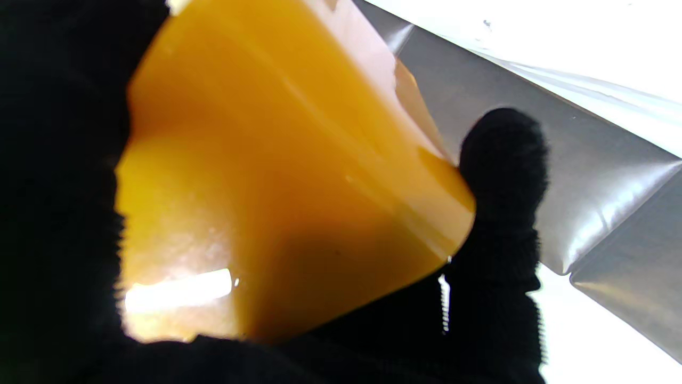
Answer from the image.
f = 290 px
1. Order pixel (x=591, y=214) and pixel (x=160, y=135) by distance to the camera: which is closest?
pixel (x=160, y=135)
2. For this image, determine the depth of pixel (x=512, y=37).
0.311 m
3. how far away is pixel (x=668, y=23) from the camera in this shot
0.171 m
4. Give me the depth of pixel (x=550, y=124).
0.388 m
5. farther from camera: pixel (x=473, y=57) or pixel (x=605, y=175)?
pixel (x=473, y=57)
6. Distance between pixel (x=550, y=124) and pixel (x=160, y=135) please
0.466 m
